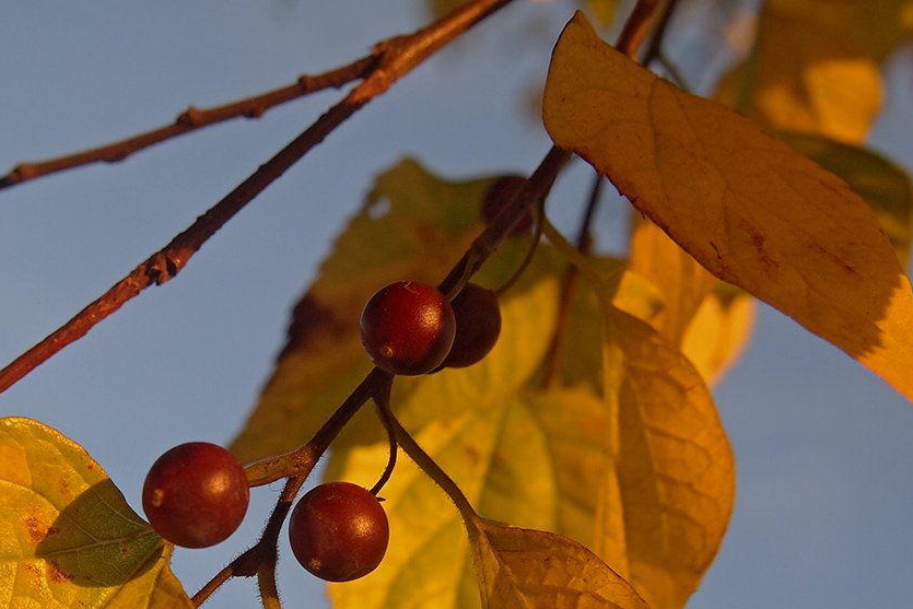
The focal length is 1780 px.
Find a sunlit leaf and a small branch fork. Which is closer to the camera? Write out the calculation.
Sunlit leaf: pixel (742, 207), depth ≈ 14.7 cm
Small branch fork: pixel (367, 390), depth ≈ 16.8 cm
Comparison: 14.7 < 16.8
Closer to the camera: sunlit leaf
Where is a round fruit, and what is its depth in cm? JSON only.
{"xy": [196, 494], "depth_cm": 15.1}
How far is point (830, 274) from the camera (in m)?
0.145
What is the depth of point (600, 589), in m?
0.159
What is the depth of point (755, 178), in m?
0.149
